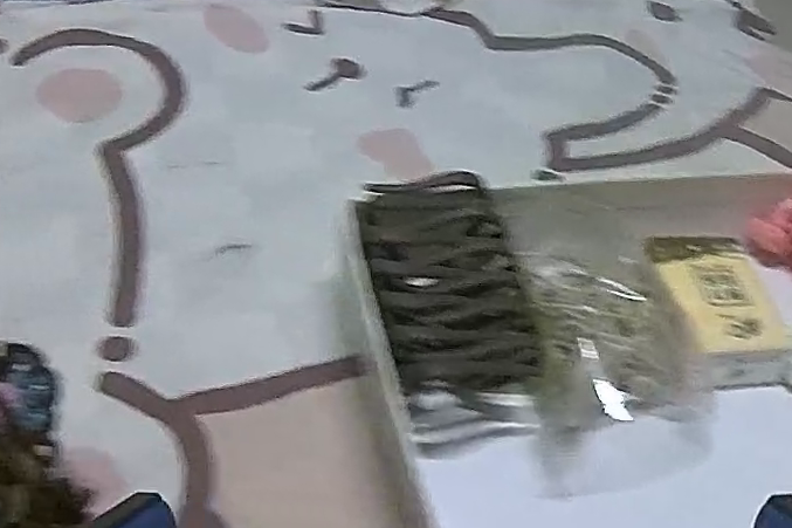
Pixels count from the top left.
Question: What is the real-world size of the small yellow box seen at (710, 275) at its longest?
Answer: The length of the small yellow box seen at (710, 275) is about 0.078 m.

